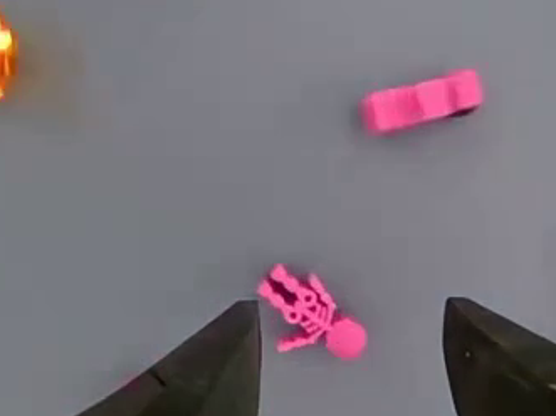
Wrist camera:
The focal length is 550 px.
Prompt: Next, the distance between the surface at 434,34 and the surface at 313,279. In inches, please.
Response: 3.1 in

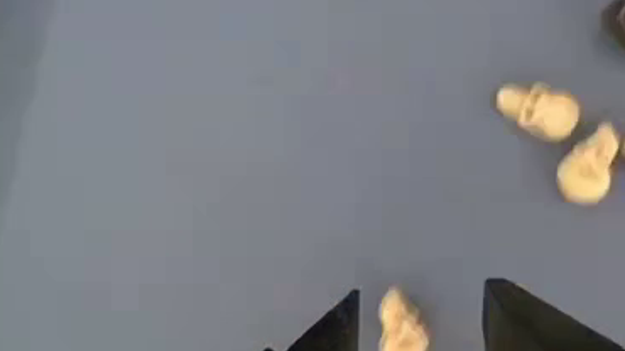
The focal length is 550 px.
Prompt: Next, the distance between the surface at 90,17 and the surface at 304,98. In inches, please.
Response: 3.2 in

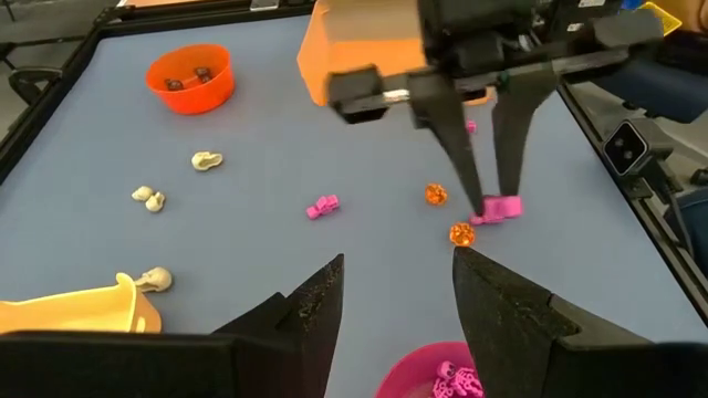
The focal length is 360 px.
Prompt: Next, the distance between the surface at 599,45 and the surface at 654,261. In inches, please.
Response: 9.3 in

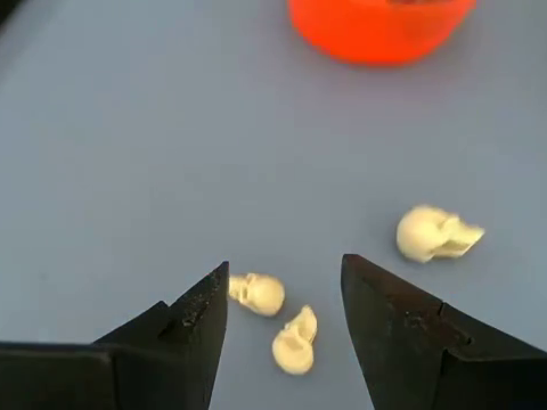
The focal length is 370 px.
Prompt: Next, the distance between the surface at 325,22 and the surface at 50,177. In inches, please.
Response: 6.4 in

